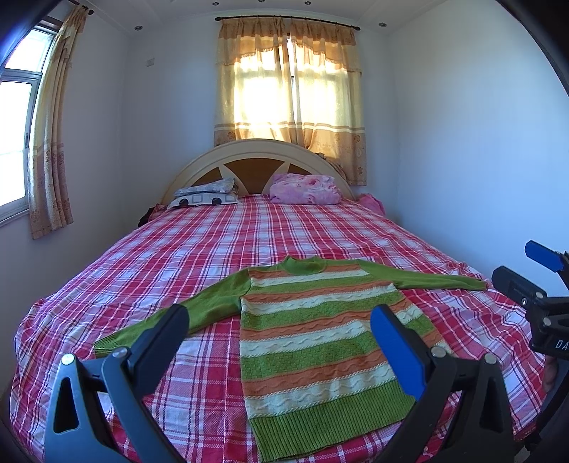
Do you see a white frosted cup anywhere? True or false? false
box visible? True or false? false
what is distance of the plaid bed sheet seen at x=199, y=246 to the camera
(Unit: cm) 86 centimetres
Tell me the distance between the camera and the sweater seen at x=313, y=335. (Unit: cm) 39 centimetres
